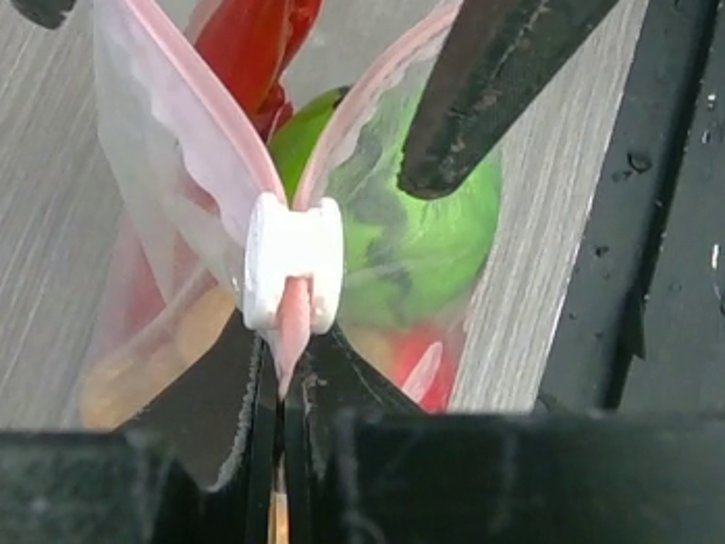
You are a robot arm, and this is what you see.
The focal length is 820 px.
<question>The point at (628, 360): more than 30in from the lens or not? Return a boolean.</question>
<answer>false</answer>
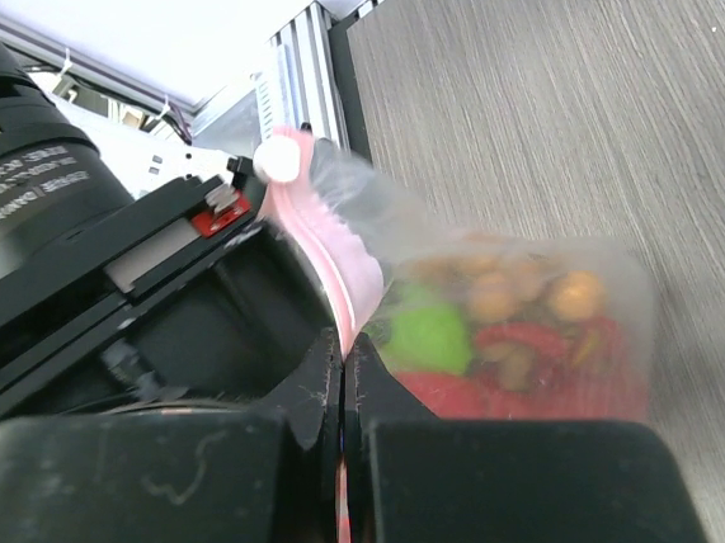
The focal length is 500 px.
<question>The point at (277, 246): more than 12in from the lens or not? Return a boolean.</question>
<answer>false</answer>
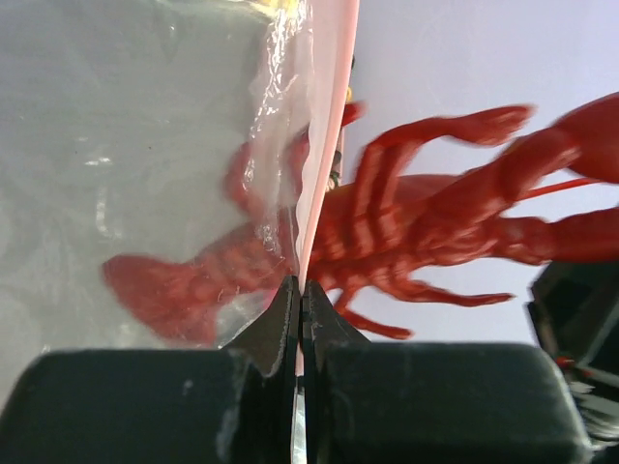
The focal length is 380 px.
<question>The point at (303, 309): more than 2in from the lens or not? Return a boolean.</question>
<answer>true</answer>
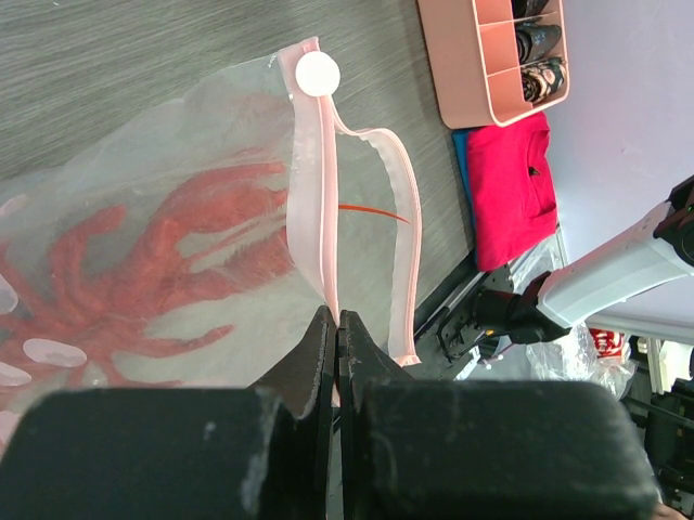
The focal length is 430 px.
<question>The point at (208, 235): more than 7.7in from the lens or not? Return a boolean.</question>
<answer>true</answer>
